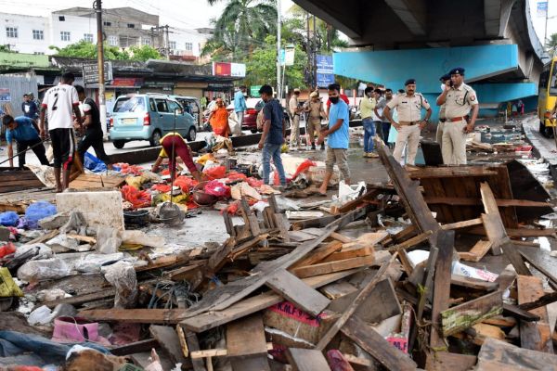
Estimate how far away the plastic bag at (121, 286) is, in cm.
430.1
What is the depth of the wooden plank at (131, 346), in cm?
348.2
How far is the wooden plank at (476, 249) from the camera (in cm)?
562.9
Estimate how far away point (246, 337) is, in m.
3.441
